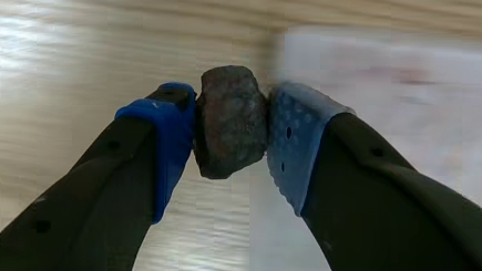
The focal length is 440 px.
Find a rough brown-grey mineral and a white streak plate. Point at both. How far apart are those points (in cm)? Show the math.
Rough brown-grey mineral: pixel (229, 121), depth ~ 12.6 cm
White streak plate: pixel (412, 111), depth ~ 10.7 cm
Gap in the image plane ~ 4.3 cm
Depth gap = 12.6 - 10.7 = 1.9 cm
Total distance = sqrt(gap in the image plane**2 + depth gap**2) = sqrt(4.3**2 + 1.9**2) = 4.7 cm
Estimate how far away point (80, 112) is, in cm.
14.9
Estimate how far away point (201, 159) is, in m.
0.13
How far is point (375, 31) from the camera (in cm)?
10.9
